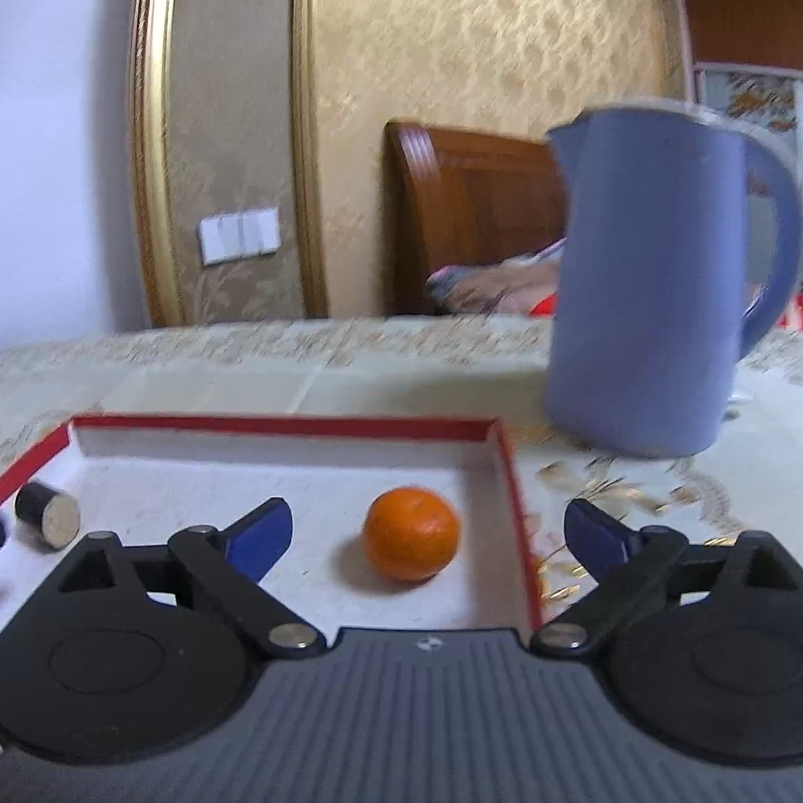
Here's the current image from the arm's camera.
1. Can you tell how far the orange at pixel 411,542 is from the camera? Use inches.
about 7.3in
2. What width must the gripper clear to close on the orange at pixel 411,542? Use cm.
about 4.4cm
